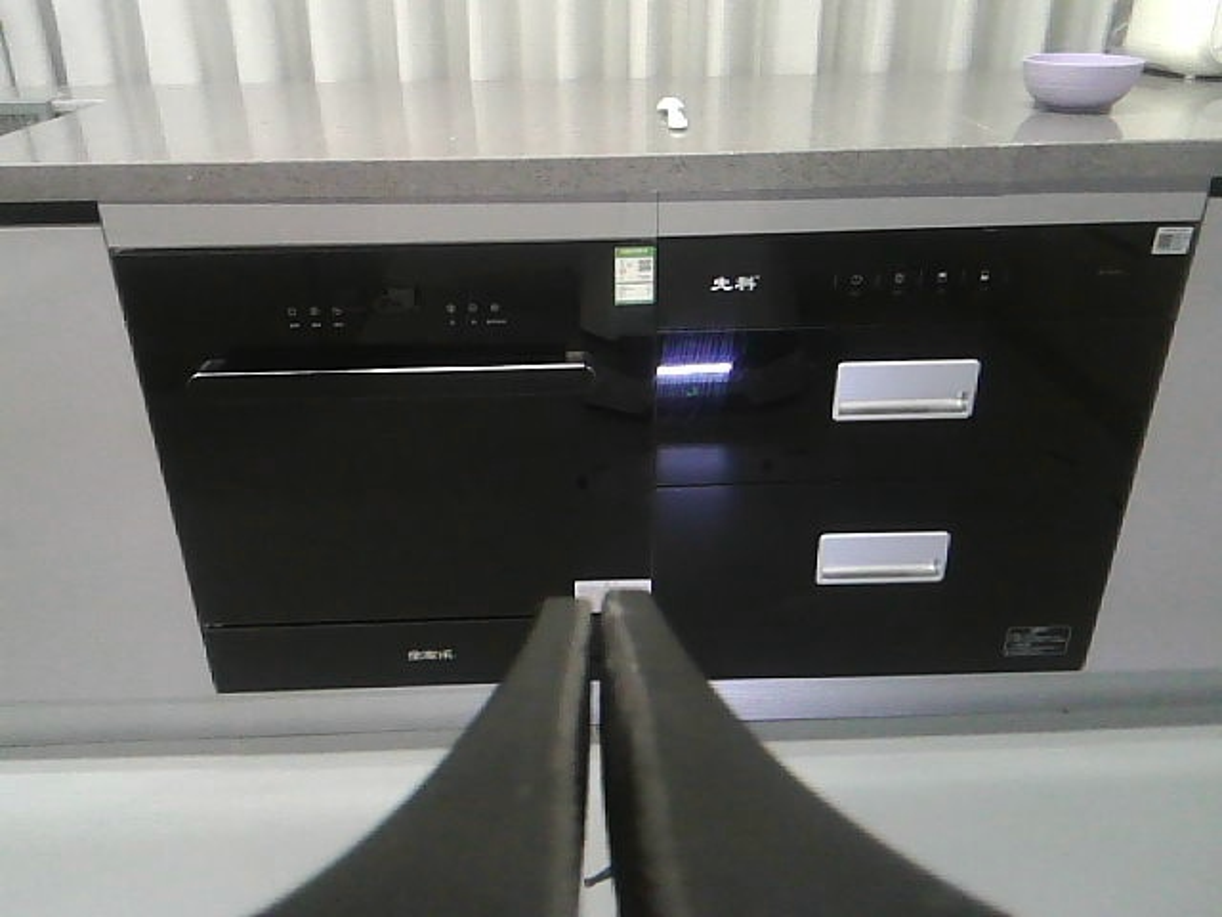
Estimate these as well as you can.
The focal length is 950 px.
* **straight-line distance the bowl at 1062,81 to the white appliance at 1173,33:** 42cm
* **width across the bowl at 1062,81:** 6cm
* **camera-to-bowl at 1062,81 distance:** 108cm
